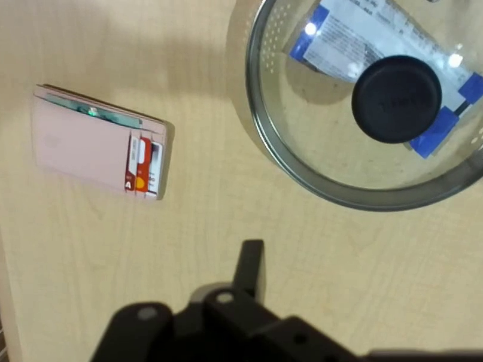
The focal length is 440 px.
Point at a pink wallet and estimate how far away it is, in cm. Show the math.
Position in the image: (100, 142)
Edges: (32, 122), (164, 164)
Apparent size = sqrt((164 - 32)^2 + (164 - 122)^2) = 139 px
Physical size: about 11.3 cm
Distance = focal length * physical size / apparent size = 440 * 11.3 / 139 = 35.8 cm
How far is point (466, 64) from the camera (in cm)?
32.6
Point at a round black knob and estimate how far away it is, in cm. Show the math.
Position in the image: (398, 88)
Edges: (352, 99), (441, 99)
Apparent size = 441 - 352 = 89 px
Physical size: about 5.3 cm
Distance = focal length * physical size / apparent size = 440 * 5.3 / 89 = 26.2 cm
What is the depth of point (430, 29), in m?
0.318
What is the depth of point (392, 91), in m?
0.262
